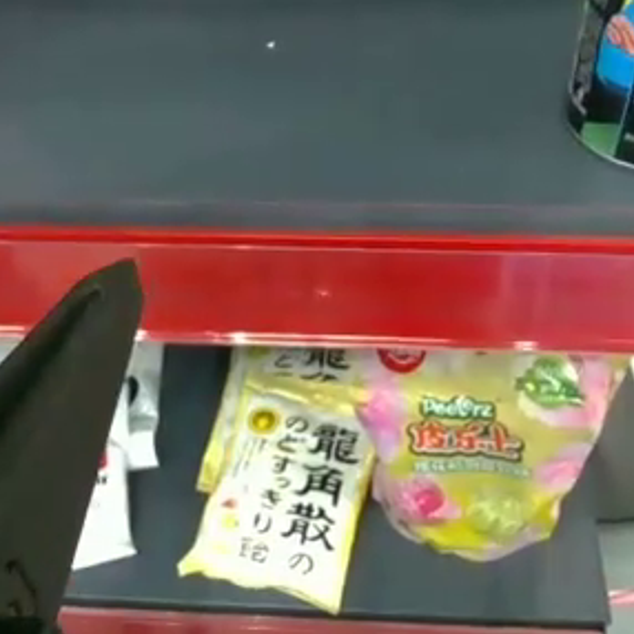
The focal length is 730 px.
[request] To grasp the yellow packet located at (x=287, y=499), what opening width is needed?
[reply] approximately 11.5 cm
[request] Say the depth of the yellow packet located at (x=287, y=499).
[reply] approximately 58.7 cm
